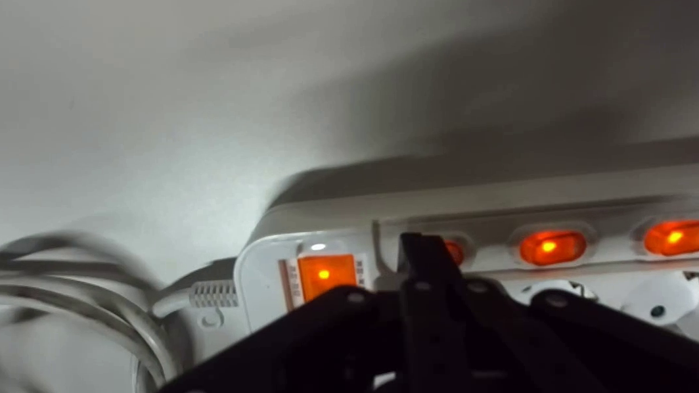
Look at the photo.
Tell me the distance from the viewpoint to the spot at (x=437, y=168).

Approximately 20.5 cm

Is the spot at (x=198, y=278) or is the spot at (x=468, y=370) the farther one from the camera?

The spot at (x=198, y=278)

How far back from the lens is the larger end switch at pixel (x=326, y=274)?

Approximately 18.1 cm

Compare the depth of the spot at (x=238, y=3) and the spot at (x=177, y=257). Which is farther?

The spot at (x=177, y=257)

Estimate how far from the lens the spot at (x=177, y=145) is.

Approximately 20.7 cm

Compute the depth of the spot at (x=669, y=303) in camera coordinates.

Approximately 19.0 cm

